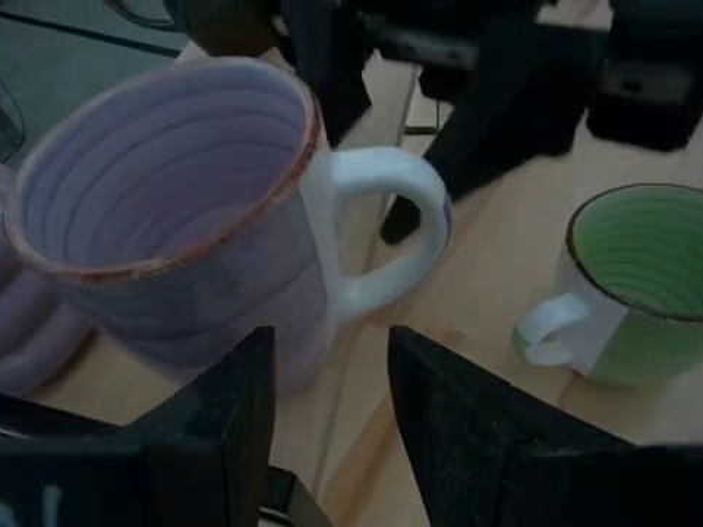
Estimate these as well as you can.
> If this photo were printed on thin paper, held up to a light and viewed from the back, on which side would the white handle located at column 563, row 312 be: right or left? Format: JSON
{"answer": "left"}
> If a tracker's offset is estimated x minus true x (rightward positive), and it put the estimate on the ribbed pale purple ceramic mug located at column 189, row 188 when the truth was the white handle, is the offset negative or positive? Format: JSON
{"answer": "negative"}
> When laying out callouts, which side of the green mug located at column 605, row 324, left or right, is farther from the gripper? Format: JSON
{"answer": "right"}
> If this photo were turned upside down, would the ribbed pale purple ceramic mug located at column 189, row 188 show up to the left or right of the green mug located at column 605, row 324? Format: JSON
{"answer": "right"}
